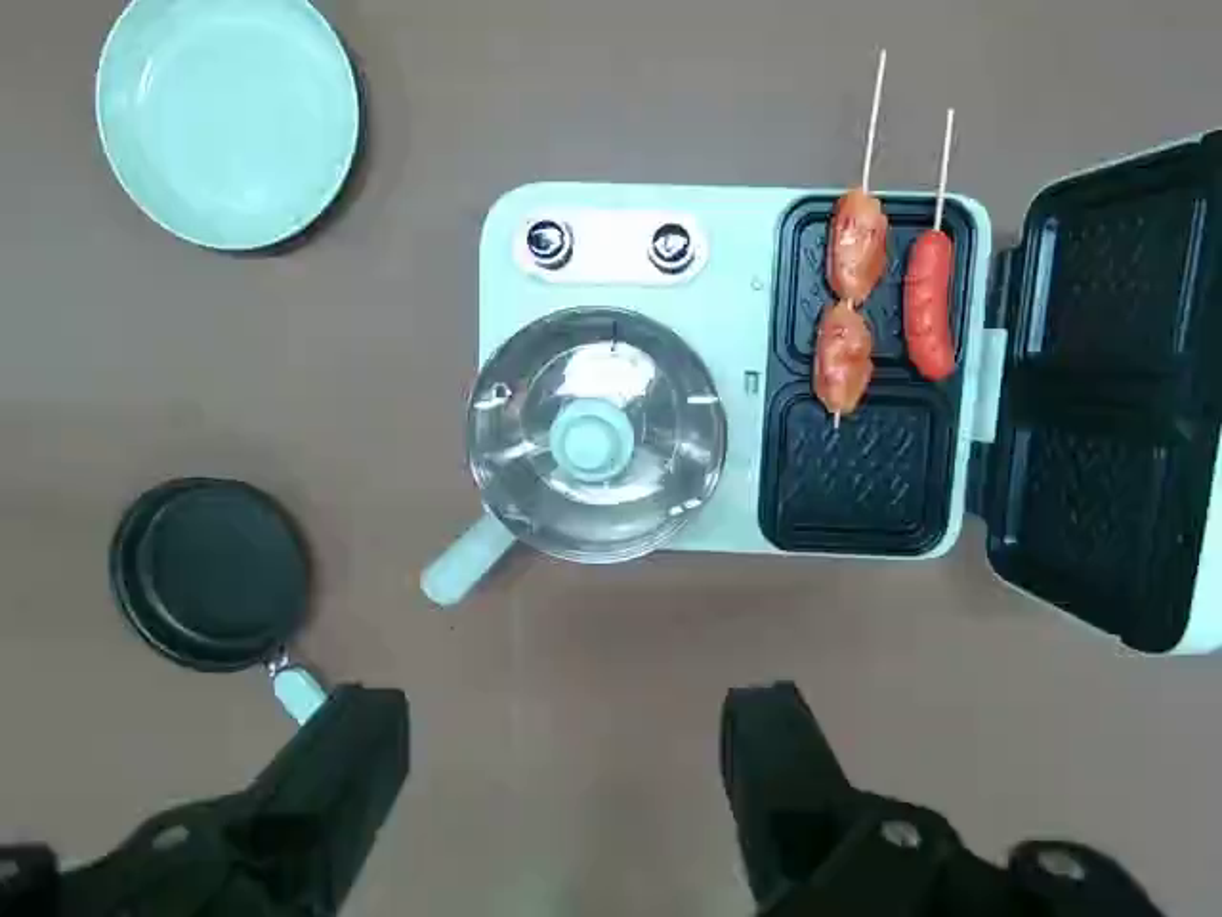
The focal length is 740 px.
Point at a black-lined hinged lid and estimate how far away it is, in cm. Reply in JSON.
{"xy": [1117, 409], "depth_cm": 40.2}
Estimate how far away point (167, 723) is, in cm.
63.7
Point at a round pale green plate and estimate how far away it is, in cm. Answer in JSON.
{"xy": [231, 119], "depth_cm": 55.5}
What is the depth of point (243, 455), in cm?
60.0
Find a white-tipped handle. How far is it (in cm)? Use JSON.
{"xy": [298, 692], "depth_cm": 60.2}
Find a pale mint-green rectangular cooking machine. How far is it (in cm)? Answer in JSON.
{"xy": [736, 373], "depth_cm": 52.2}
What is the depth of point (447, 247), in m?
0.569
